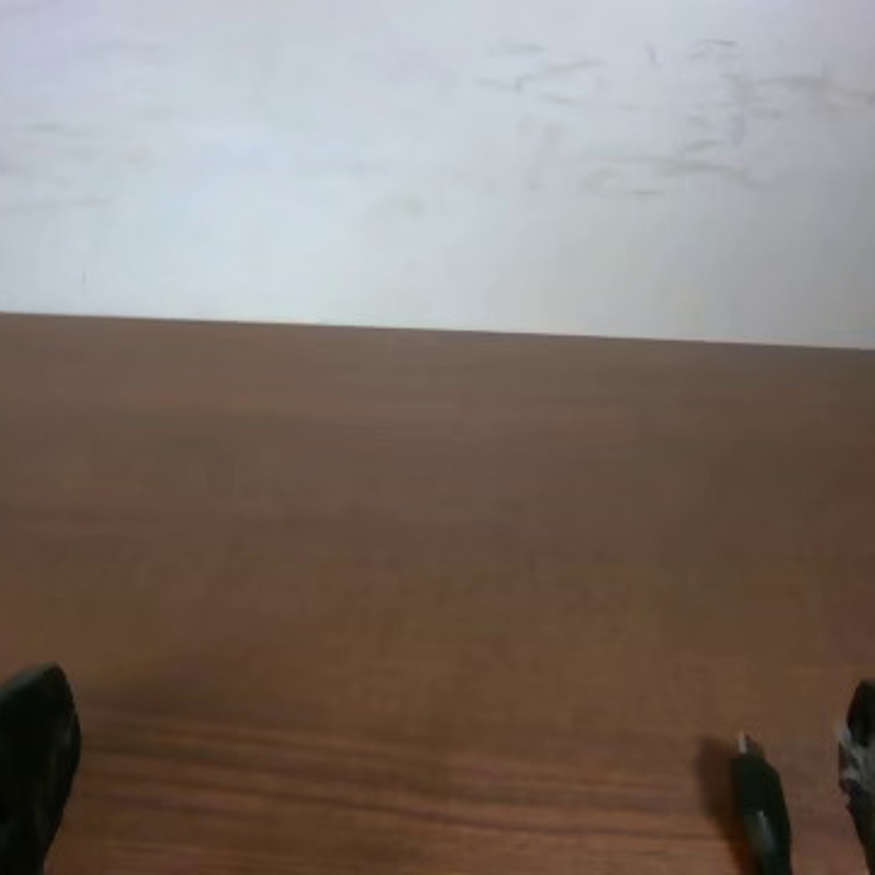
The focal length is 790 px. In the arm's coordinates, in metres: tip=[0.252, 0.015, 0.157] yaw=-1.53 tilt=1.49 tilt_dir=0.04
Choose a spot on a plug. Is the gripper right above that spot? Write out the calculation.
Plug: pixel (757, 803)
Going straight down, the gripper lands: below the image
Error right in the image ≈ 0.097 m
Error up in the image ≈ 0.101 m
Image right, in the arm's axes = (cos(yaw), sin(yaw)) = (cos(-1.53), sin(-1.53)) = (0.041, -0.999)
Image up, in the arm's axes = (-sin(yaw), cos(yaw)) = (0.999, 0.041)
Move = error right · image right + error up · image up = 0.097 · (0.041, -0.999) + 0.101 · (0.999, 0.041) = (0.105, -0.093) m
Target = tip + move = (0.252, 0.015) + (0.105, -0.093) = (0.357, -0.078) m
Length of the move = √(0.105² + (-0.093)²) = 0.140 m
Lined up (within 0.02 m)? 0.140 ≥ 0.02, so no
